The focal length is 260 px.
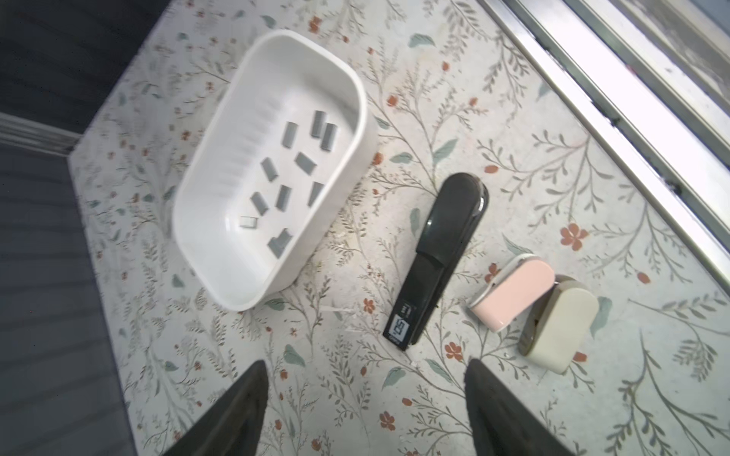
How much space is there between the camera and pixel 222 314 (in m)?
0.348

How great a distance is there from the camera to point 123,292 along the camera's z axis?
17.38 inches

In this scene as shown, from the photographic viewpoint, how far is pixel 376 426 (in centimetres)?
25.7

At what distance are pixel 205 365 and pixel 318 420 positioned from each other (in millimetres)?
188

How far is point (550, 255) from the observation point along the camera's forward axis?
0.207 metres

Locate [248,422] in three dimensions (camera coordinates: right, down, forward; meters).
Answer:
(-0.037, 0.057, 0.080)

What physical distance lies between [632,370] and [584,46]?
0.771ft

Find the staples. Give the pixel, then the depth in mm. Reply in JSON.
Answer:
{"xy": [304, 162], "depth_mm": 298}

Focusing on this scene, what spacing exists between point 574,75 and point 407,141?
0.464 ft

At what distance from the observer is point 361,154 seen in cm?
22.9

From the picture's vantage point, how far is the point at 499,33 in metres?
0.230

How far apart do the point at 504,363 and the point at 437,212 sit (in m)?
0.135

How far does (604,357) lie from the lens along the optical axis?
192 millimetres

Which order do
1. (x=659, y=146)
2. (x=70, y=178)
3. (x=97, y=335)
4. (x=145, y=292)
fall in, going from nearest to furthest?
(x=659, y=146), (x=145, y=292), (x=97, y=335), (x=70, y=178)

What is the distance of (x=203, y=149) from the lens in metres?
0.280

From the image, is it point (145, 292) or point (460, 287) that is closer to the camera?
point (460, 287)

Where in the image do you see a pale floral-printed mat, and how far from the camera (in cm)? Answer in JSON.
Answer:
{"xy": [513, 119], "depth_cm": 22.2}

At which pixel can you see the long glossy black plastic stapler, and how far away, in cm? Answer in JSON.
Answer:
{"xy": [442, 252], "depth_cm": 19.2}

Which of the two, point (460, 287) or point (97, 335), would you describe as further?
point (97, 335)

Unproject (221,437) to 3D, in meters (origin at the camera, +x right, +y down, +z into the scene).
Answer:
(-0.036, 0.050, 0.065)
